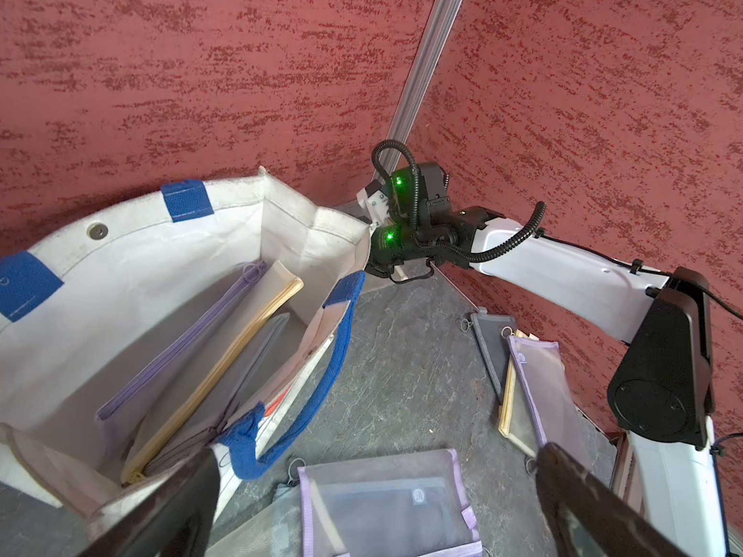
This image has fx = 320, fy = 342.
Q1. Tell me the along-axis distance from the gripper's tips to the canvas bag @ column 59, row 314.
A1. 0.154 meters

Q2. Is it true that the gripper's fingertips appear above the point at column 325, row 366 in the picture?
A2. no

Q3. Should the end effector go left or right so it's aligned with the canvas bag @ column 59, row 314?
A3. left

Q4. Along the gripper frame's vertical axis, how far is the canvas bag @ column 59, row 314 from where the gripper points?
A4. 0.051 meters down

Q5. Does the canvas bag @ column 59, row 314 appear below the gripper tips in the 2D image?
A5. no

